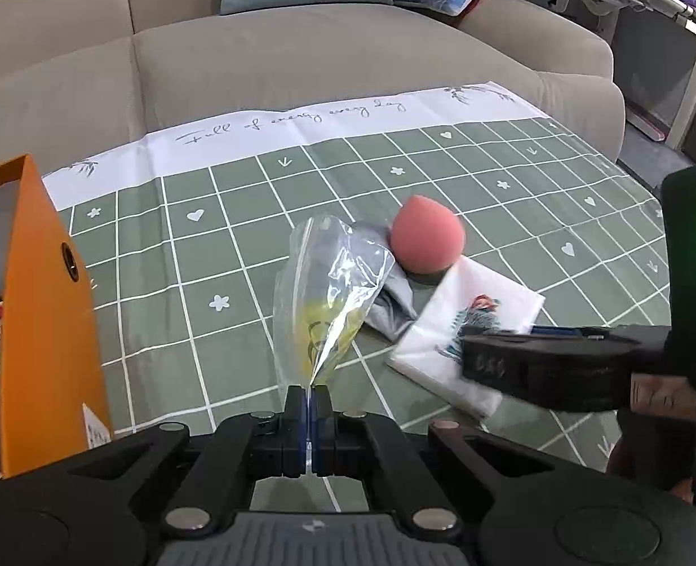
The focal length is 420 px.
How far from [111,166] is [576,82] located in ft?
2.767

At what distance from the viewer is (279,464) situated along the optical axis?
0.304 feet

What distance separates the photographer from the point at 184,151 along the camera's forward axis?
384mm

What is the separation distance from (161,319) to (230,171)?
0.171 meters

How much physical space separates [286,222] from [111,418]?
189mm

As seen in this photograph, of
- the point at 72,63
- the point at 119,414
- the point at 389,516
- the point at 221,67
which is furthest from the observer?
the point at 72,63

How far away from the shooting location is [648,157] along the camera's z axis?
134.8 cm

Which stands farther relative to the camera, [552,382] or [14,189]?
[14,189]

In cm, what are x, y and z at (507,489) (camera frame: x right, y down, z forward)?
(2.8, 3.5, 6.3)

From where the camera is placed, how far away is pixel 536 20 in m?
0.740

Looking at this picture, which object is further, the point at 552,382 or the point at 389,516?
the point at 552,382

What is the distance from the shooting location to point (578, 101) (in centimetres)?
70.7

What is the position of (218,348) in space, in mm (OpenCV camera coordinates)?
(-76, 39, 239)

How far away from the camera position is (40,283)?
154mm

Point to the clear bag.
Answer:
(325,291)

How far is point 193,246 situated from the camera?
11.65 inches

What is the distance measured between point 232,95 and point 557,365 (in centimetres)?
49.2

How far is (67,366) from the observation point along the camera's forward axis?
15.9cm
